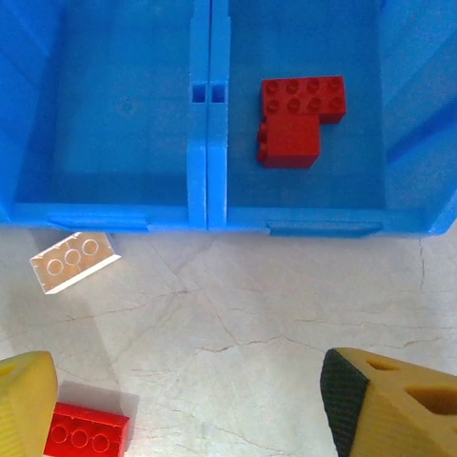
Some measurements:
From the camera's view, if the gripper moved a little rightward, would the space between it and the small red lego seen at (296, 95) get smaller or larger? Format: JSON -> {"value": "smaller"}
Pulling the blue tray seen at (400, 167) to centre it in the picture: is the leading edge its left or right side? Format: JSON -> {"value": "left"}
